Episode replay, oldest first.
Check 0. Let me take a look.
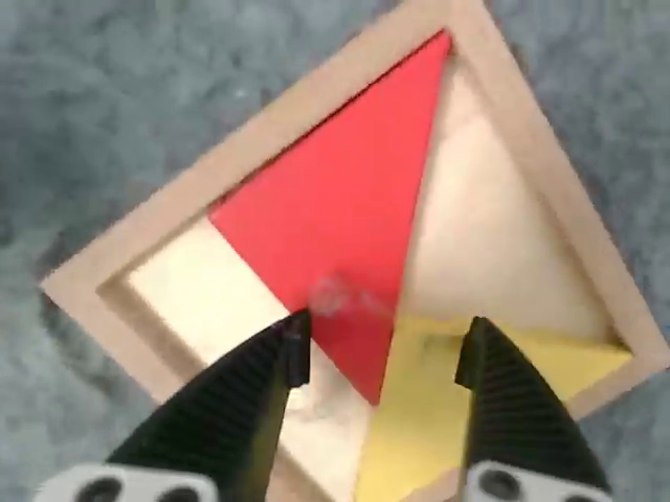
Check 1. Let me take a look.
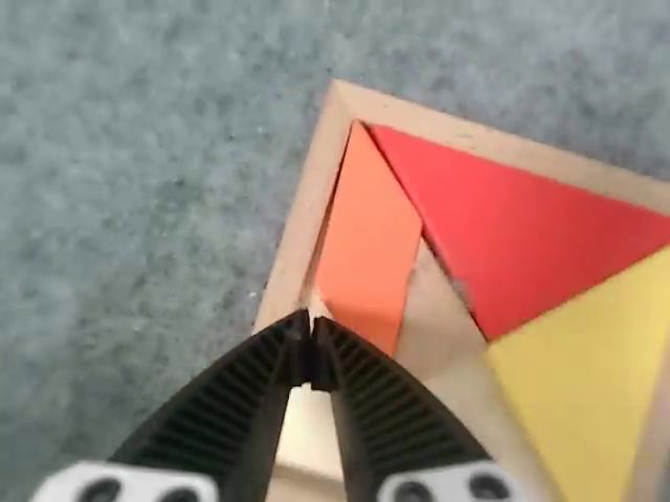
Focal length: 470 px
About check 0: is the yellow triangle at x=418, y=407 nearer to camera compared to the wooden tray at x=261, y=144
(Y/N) N
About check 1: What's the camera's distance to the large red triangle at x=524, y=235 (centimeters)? 14.0 cm
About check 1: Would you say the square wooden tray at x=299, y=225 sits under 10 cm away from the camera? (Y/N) N
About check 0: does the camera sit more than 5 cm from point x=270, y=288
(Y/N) Y
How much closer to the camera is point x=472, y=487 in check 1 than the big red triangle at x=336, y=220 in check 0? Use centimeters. 4.8 cm
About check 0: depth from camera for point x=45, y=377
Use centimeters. 13.3 cm
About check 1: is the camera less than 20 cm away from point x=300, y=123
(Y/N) Y
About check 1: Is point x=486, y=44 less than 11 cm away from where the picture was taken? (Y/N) N
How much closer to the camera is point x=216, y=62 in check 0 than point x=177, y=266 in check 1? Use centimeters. 2.9 cm
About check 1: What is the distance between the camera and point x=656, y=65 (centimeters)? 14.7 cm
